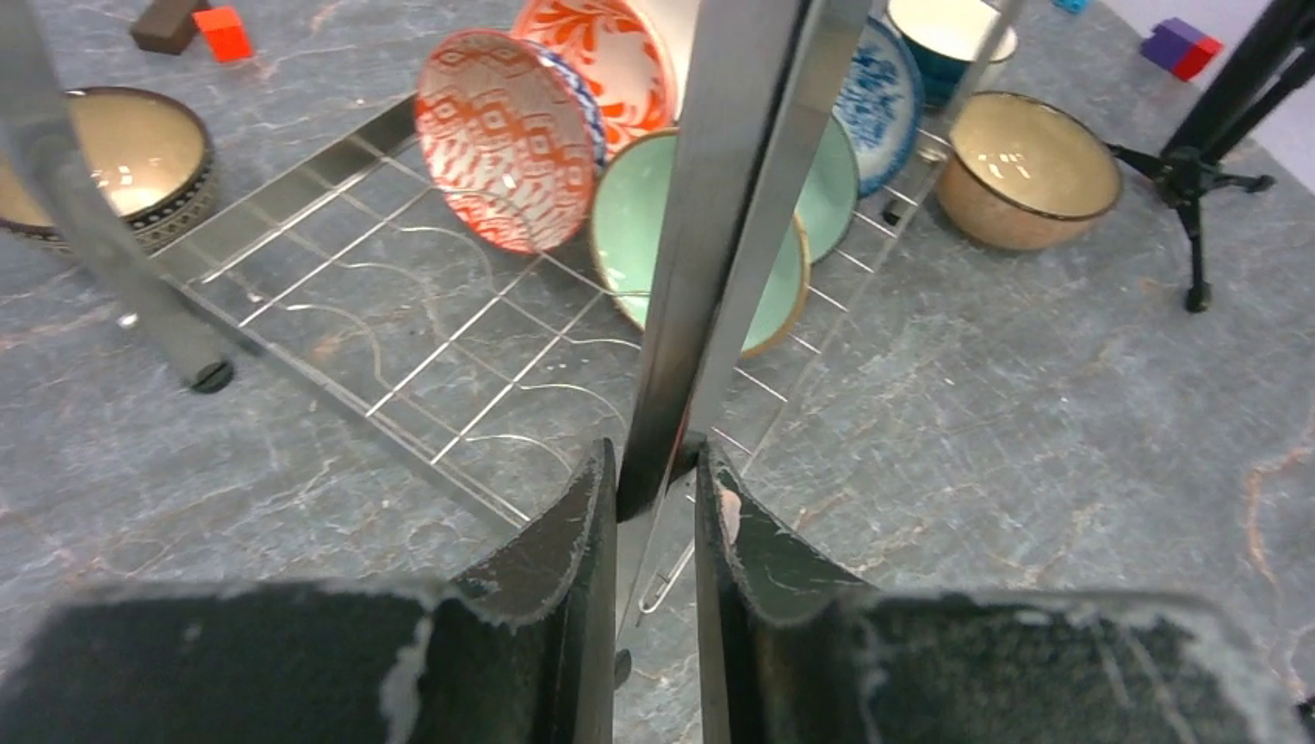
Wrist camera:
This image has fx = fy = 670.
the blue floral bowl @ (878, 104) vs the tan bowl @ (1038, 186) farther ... tan bowl
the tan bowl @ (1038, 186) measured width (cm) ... 11.2
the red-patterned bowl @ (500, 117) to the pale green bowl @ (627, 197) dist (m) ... 0.088
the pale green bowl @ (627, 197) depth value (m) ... 0.357
